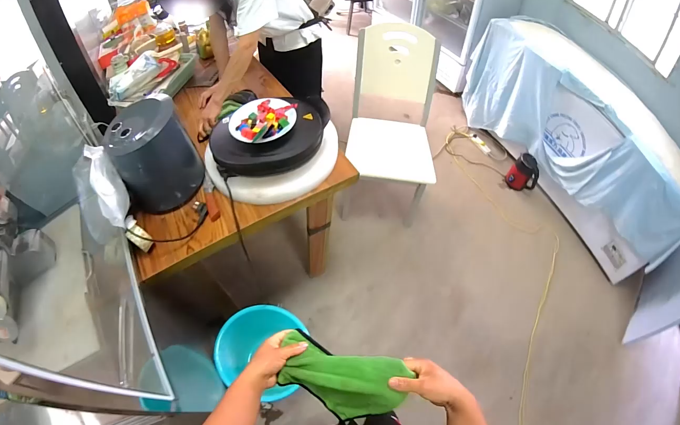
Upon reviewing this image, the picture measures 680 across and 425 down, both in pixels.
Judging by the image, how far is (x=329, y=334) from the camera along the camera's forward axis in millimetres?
1404

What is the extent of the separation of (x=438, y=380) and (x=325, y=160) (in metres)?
0.691

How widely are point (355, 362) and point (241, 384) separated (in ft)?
0.611

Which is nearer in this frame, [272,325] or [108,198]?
[108,198]

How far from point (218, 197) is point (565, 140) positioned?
1.812 meters

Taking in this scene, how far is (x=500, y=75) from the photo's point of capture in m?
1.718

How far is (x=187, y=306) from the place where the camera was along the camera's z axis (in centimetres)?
94.1

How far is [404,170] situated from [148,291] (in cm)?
105.5

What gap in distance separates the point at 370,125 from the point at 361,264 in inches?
26.95

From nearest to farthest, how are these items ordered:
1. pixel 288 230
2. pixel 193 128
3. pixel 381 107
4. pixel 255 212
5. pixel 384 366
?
pixel 384 366 → pixel 255 212 → pixel 193 128 → pixel 288 230 → pixel 381 107

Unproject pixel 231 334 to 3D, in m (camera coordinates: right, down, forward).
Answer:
(-0.385, 0.428, 1.041)

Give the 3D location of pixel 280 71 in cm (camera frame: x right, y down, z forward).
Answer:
(-23.4, -59.1, 123.1)

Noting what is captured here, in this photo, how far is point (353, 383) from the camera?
464 mm

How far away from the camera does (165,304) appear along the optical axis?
32.93 inches

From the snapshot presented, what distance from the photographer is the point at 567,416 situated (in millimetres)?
1008

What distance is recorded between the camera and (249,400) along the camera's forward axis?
0.421m

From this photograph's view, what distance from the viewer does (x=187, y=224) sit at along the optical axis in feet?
2.750

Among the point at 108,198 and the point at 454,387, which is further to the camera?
the point at 108,198

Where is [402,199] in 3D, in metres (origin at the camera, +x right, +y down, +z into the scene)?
(0.328, -0.073, 1.683)

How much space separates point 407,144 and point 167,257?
112.9cm

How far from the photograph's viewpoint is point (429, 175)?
52.30 inches

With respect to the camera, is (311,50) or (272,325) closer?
(272,325)

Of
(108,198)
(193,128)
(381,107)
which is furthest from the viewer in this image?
(381,107)
